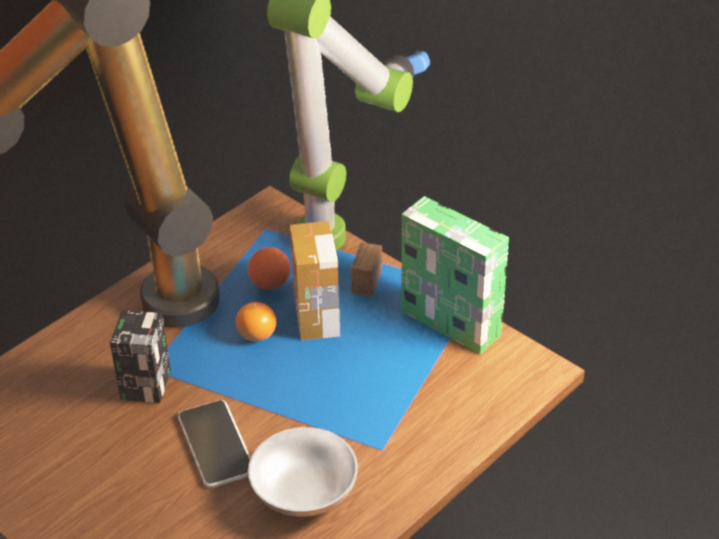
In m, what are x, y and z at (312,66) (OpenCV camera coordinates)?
(-0.074, -0.318, 2.100)

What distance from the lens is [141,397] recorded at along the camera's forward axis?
2.09 meters

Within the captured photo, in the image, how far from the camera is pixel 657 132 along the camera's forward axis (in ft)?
12.08

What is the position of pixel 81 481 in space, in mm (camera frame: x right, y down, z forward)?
(-410, 313, 1983)

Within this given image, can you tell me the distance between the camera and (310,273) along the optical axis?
6.905 ft

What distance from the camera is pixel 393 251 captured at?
3320 millimetres

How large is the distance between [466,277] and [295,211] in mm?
478

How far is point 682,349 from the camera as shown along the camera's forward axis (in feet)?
10.00

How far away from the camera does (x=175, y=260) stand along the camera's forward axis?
2.16 metres

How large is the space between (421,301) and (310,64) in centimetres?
42.4

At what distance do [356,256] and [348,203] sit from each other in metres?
1.21

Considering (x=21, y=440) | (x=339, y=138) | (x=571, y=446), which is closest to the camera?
(x=21, y=440)

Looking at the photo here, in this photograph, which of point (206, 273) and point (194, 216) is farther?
point (206, 273)

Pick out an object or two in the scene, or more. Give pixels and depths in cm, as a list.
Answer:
- block (366, 269): 223.9 cm
- box (453, 274): 210.3 cm

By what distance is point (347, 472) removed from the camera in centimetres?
196.0

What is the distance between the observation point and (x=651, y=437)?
2.85 metres

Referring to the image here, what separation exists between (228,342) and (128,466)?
0.29 metres
